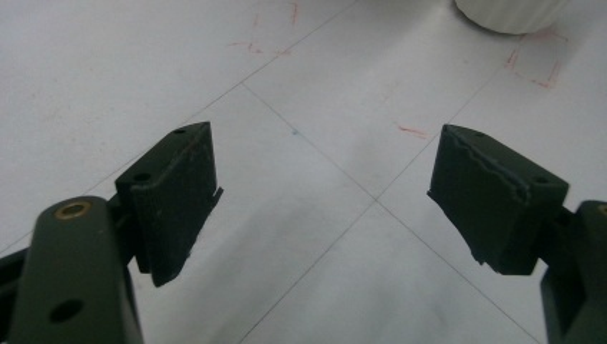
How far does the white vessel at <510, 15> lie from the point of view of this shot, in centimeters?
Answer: Depth: 16.6 cm.
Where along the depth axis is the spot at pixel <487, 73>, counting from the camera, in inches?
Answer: 6.7 in from the camera.
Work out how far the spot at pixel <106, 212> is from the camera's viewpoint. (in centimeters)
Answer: Its depth is about 7.0 cm.
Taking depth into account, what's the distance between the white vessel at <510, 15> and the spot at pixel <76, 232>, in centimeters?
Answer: Straight line: 21.2 cm.
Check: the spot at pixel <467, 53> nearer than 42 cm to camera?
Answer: yes
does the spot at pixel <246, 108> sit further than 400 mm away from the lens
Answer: no
